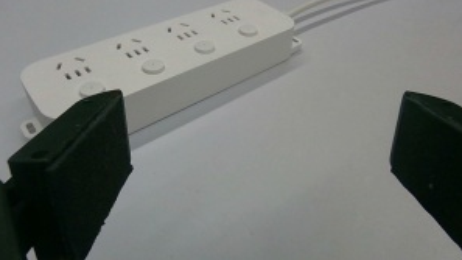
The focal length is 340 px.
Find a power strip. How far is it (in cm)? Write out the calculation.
Location: (171, 63)
Edges: (36, 111), (293, 32)
Apparent span = √((293 − 36)² + (111 − 32)²) = 269 px
Physical span ≈ 19.3 cm
Distance from the camera = focal length × physical span / apparent span = 340 × 19.3 / 269 = 24.4 cm
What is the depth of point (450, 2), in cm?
40.8
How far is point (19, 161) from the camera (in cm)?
6.7
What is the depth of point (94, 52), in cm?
23.3
